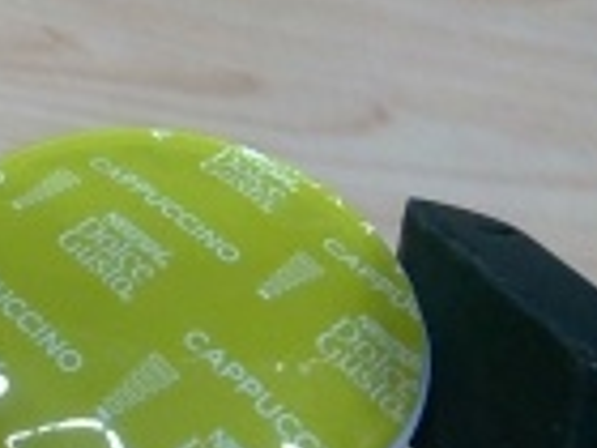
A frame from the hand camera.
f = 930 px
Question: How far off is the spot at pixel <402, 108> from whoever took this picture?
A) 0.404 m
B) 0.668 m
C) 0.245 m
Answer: C

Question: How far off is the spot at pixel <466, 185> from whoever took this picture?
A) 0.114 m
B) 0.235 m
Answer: B

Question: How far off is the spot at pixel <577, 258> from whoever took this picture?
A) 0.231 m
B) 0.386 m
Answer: A

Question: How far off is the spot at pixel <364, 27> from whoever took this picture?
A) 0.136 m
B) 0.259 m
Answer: B

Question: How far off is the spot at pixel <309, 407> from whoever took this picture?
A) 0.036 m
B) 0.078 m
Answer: B

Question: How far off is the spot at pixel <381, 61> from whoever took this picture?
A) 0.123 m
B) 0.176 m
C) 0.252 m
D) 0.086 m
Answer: C

